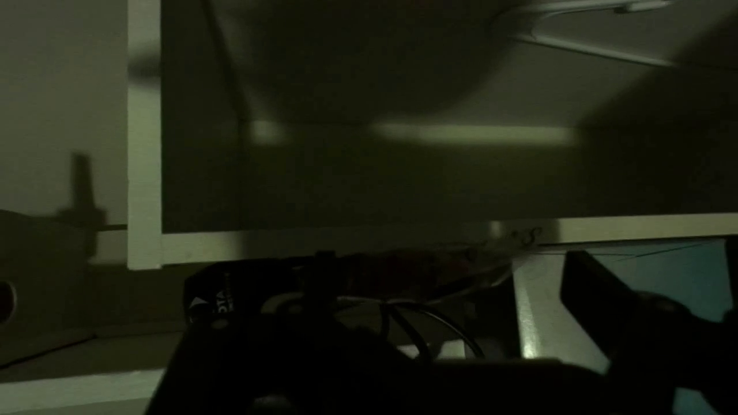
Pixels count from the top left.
Question: Distance from camera: which is greater, the surface at (654, 44) or the surface at (434, 174)?
Answer: the surface at (434, 174)

Question: Distance from camera: which is greater, the surface at (501, 336) or the surface at (461, 159)?
Answer: the surface at (461, 159)

Question: Distance from camera: which is greater, the surface at (184, 200) or the surface at (12, 308)?
Answer: the surface at (12, 308)

